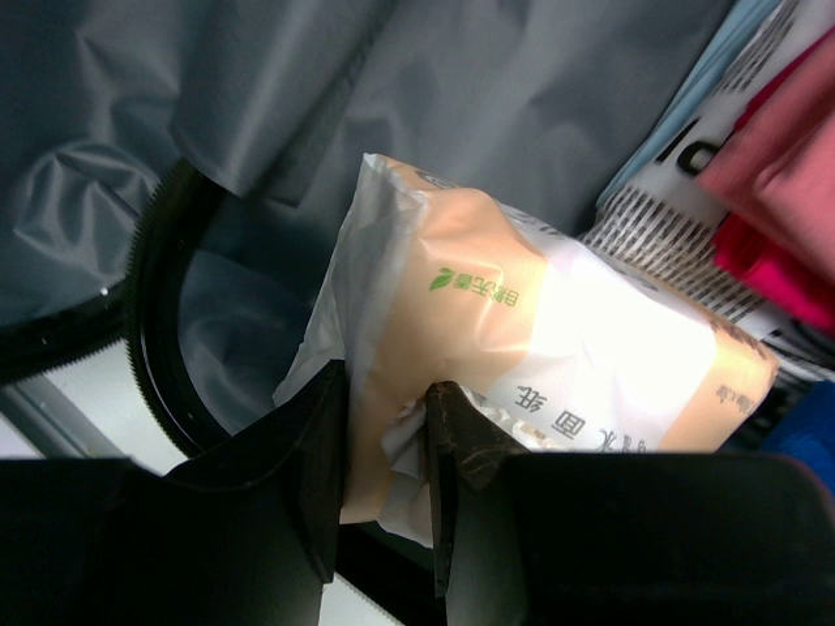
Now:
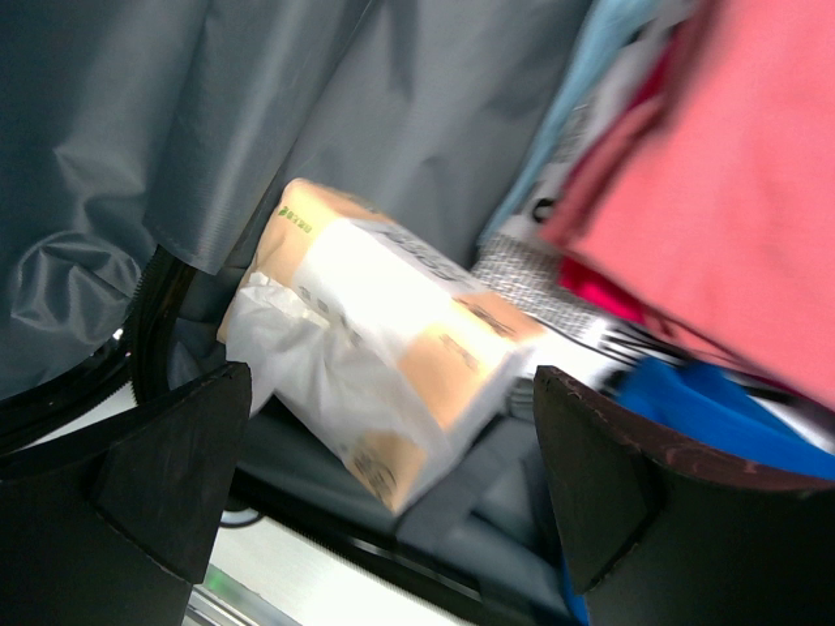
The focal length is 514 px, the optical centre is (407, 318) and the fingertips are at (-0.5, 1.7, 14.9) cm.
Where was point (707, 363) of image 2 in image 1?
out of view
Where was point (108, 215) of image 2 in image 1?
[138, 124]
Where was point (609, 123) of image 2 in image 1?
[822, 28]
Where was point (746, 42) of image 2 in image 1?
out of view
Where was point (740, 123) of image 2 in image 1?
out of view
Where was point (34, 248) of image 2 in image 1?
[49, 156]
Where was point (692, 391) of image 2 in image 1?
out of view
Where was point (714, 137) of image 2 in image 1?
out of view
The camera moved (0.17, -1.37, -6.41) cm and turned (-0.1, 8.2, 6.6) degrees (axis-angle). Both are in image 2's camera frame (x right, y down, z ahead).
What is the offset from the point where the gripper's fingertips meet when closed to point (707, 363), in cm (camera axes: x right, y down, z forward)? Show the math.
Match in image 1: out of view, so can't triangulate
Depth by eye ≈ 24.3 cm
Right of the camera ≈ 14.4 cm
Down from the camera ≈ 2.2 cm
From the fingertips = (right, down, depth) − fingertips = (14.4, 2.2, 24.3) − (-0.5, 1.7, 14.9) = (14.9, 0.5, 9.4) cm
Between the fingers? no
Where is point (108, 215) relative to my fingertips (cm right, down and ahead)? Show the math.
Match in image 1: (138, 124)
Lens distortion: small
Without the rotation = (138, 124) rotated by (0.1, -8.2, -6.6) degrees = (12, 144)
Disparity in x = 12 − 108 = -96 px
Pixels from centre = 12 − 407 = -395 px
Depth = (focal length × move right − pixels from centre × move ahead) ÷ disparity = (514 × 0.17 − (-395) × (-6.41)) ÷ (-96) = (87.38 − 2531.95) ÷ (-96) = -2444.57 ÷ (-96) = 25.5 cm
Right of the camera = (x − centre x) × depth ÷ focal length = (108 − 407) × 25.5 ÷ 514 = -14.8 cm
Down from the camera = (y − centre y) × depth ÷ focal length = (215 − 318) × 25.5 ÷ 514 = -5.1 cm
From the fingertips = (right, down, depth) − fingertips = (-14.8, -5.1, 25.5) − (-0.5, 1.7, 14.9) = (-14.3, -6.8, 10.6) cm
Between the fingers? no
